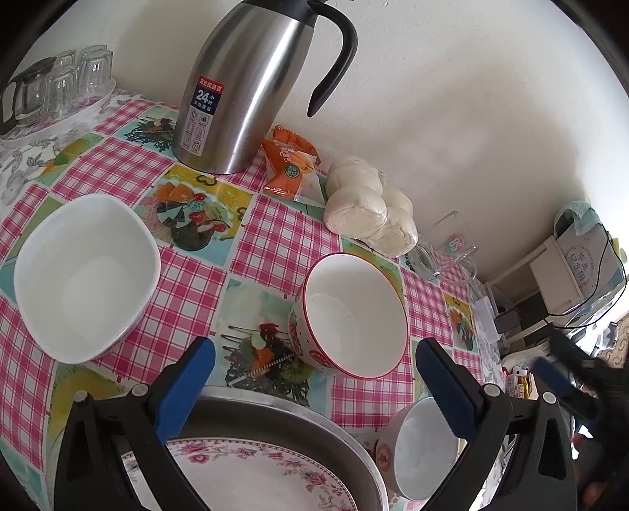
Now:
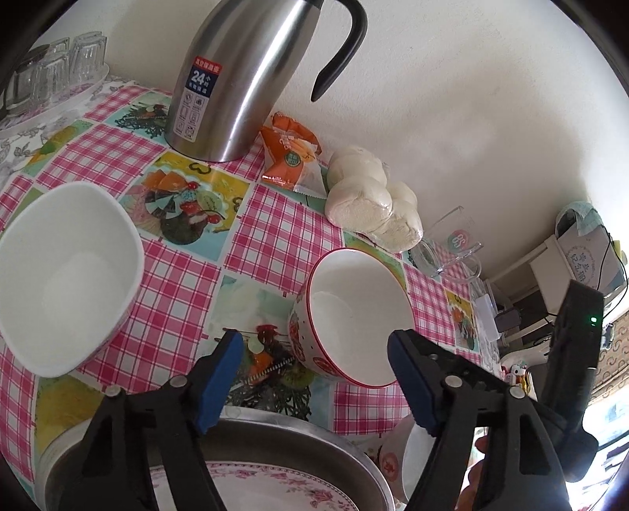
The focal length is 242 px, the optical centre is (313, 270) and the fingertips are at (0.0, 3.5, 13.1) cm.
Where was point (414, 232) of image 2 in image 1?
[409, 237]
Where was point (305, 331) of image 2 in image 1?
[302, 328]
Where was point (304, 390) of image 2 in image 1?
[302, 384]
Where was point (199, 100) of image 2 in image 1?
[204, 118]
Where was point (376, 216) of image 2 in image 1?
[371, 223]
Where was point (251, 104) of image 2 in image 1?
[252, 121]
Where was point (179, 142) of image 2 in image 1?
[187, 156]
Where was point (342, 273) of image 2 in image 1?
[339, 277]
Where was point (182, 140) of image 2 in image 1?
[189, 154]
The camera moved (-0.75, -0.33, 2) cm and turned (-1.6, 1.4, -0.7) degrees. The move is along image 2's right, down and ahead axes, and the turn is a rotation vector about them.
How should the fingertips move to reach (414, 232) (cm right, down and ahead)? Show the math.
Match in image 1: (409, 237)
Lens distortion: too large to triangulate
Depth ~ 30.0 cm
Right of the camera ~ 13.5 cm
Down from the camera ~ -5.1 cm
From the fingertips = (right, down, depth) - fingertips = (13.5, -5.1, 30.0) - (0.0, 3.5, 13.1) = (13.5, -8.6, 16.9) cm
Between the fingers? no
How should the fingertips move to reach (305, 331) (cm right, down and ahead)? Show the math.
Match in image 1: (302, 328)
Lens distortion: small
With the camera's turn undone = (302, 328) rotated by (1.6, -1.4, 0.7) degrees = (295, 321)
Shift in x = 295 - 305 = -10 px
Pixels from centre = 295 - 313 = -18 px
Depth = (focal length * move right - pixels from centre * move ahead) / shift = (242 * (-0.75) - (-18) * 2) / (-10) = (-181.5 - (-36)) / (-10) = -145.5 / (-10) = 14.6 cm
Right of the camera = (x - centre x) * depth / focal length = (305 - 313) * 14.6 / 242 = -0.5 cm
Down from the camera = (y - centre y) * depth / focal length = (331 - 270) * 14.6 / 242 = 3.7 cm
From the fingertips = (right, down, depth) - fingertips = (-0.5, 3.7, 14.6) - (0.0, 3.5, 13.1) = (-0.5, 0.2, 1.5) cm
Between the fingers? maybe
